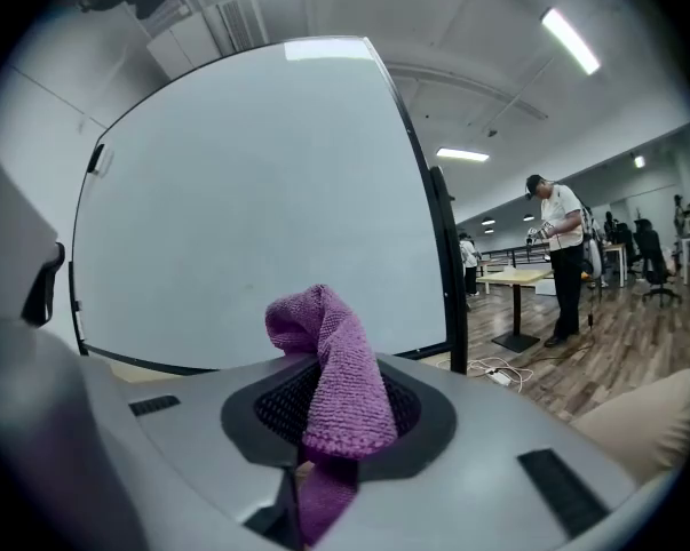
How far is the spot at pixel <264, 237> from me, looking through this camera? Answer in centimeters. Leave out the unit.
24.3
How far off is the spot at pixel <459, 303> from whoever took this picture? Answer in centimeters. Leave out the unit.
25.0
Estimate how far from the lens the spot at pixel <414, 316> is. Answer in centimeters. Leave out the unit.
25.2
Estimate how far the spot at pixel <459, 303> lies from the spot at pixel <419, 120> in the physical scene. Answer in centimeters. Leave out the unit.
372.0
